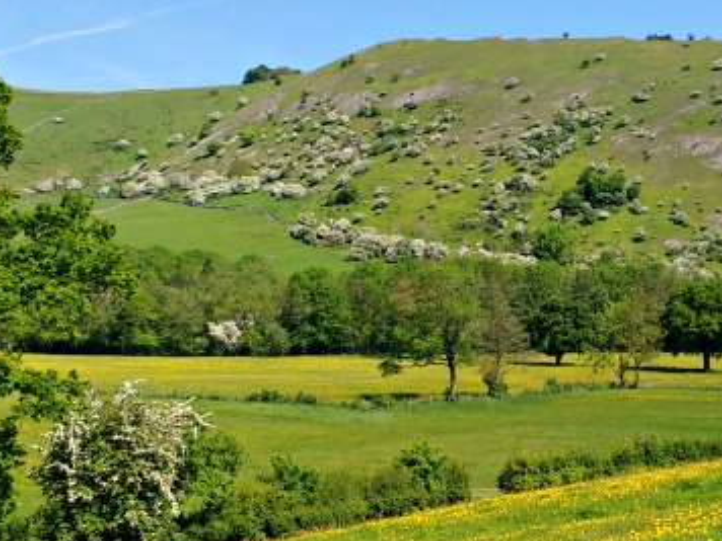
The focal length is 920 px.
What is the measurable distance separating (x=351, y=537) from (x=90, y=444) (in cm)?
1258

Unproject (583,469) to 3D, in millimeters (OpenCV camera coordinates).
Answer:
(12017, 10749, 48186)

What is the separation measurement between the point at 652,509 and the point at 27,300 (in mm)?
21411

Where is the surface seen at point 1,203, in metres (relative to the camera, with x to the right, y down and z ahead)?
(-11.93, -2.31, 35.24)

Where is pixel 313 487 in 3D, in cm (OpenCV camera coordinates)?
(-187, 1005, 4407)

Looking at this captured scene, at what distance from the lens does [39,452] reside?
40836 mm

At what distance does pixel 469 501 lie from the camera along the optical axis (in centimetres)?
4406

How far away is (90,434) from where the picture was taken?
132ft

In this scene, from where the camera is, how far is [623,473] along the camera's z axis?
49.2 m

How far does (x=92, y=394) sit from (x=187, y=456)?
464cm

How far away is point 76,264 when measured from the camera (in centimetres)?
3456

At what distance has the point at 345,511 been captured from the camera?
42581 mm

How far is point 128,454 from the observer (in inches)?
1576

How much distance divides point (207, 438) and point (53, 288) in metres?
12.5

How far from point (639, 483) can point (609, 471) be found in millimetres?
17972

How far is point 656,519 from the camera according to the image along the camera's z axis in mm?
20830

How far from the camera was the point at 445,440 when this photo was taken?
79437mm

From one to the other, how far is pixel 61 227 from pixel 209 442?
1240 cm
